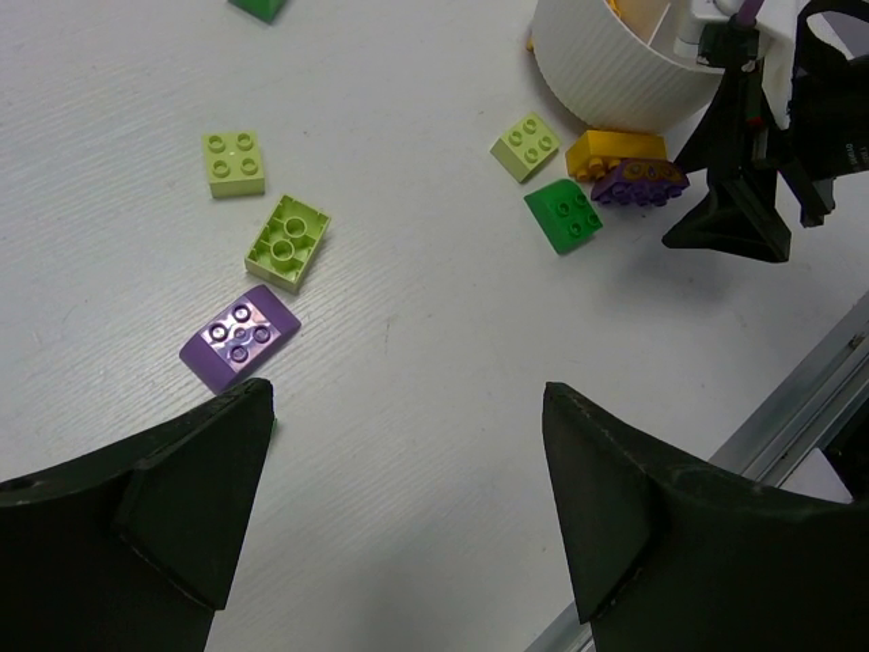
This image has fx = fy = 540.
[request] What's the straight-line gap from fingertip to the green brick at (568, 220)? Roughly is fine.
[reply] roughly 0.26 m
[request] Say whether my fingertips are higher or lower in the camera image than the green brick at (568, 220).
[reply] lower
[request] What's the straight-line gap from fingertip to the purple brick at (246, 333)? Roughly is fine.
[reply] roughly 0.17 m
